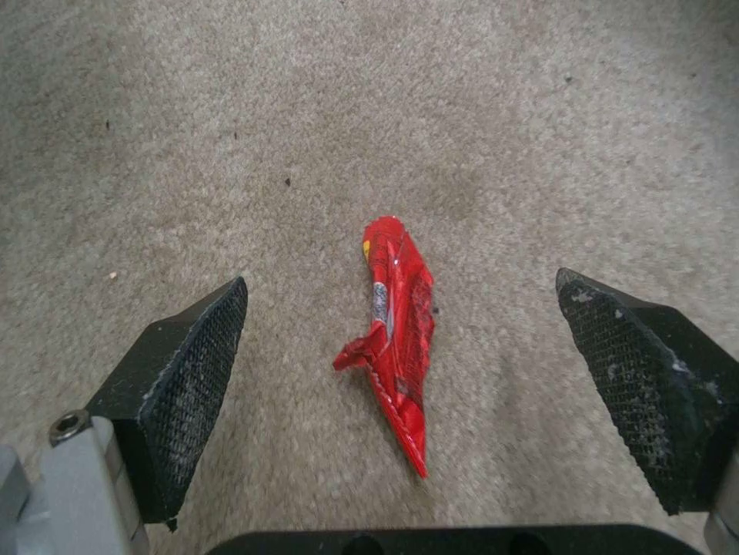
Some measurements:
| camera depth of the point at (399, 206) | 17.5 centimeters |
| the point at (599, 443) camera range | 14.6 centimeters |
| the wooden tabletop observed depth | not in the image |
